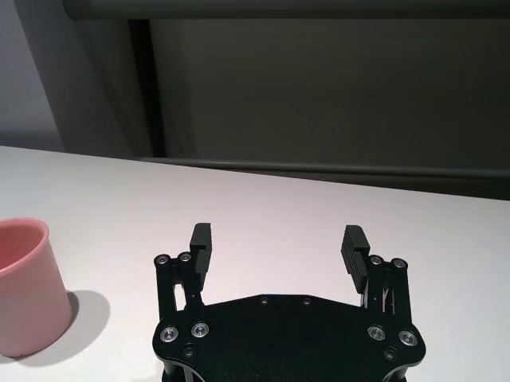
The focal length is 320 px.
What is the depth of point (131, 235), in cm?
35.3
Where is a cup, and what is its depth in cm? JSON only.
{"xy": [25, 285], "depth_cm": 20.4}
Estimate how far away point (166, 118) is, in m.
0.972
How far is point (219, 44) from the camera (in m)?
0.821
